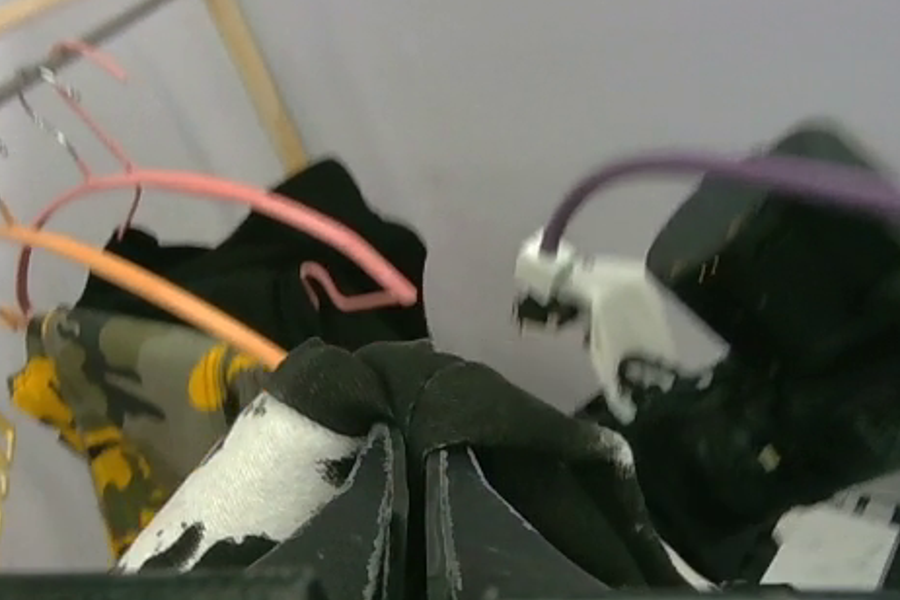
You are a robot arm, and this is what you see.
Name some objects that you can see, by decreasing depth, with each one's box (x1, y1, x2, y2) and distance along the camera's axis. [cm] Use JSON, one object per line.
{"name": "camouflage garment", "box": [10, 308, 265, 557], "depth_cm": 50.0}
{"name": "black garment", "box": [78, 160, 429, 349], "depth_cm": 47.9}

